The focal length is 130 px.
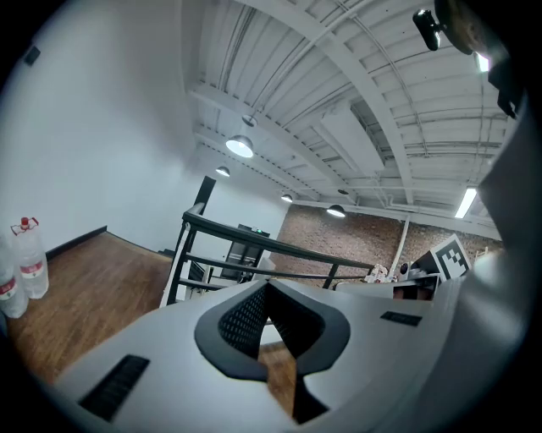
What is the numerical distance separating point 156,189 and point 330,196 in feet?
23.06

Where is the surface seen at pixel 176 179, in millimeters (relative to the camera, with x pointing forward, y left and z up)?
(4201, 3563, 1321)

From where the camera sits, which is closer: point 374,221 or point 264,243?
point 264,243

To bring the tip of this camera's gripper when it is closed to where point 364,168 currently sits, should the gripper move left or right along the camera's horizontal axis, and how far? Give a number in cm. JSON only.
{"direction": "right", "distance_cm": 208.7}

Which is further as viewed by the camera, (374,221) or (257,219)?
(257,219)

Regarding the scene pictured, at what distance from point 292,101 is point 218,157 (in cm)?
486.9

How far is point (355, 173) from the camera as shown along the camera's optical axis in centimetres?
327.8

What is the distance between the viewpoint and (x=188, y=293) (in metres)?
3.68

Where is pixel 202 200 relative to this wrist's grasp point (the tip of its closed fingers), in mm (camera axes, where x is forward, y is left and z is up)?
(1485, 899, 230)

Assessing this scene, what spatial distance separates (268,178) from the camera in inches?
281.36

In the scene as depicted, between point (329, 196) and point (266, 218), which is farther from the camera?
point (266, 218)

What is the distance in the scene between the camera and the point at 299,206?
7.60 metres

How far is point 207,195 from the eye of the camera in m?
1.61

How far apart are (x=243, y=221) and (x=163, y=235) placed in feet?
13.23

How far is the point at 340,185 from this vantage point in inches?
153.73

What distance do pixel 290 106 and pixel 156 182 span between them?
3.60 m

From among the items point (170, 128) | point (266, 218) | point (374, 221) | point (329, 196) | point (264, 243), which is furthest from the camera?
point (266, 218)

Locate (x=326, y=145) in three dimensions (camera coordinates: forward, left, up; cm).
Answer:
(266.4, -134.6, 163.5)

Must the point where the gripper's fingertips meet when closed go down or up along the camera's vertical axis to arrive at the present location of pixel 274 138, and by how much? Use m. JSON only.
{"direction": "up", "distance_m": 1.782}

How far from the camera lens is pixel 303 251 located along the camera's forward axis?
1.01 metres

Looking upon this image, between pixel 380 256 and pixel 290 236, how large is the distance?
4.60m

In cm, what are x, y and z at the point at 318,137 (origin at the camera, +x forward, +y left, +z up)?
(253.8, -109.5, 173.6)

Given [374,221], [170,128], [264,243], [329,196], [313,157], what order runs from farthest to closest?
[329,196] > [374,221] > [313,157] > [170,128] > [264,243]

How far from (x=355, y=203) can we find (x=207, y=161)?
6.80m

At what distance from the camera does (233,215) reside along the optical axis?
21.661ft

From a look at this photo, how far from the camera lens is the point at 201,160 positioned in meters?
5.33

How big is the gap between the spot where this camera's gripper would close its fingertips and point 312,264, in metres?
6.10
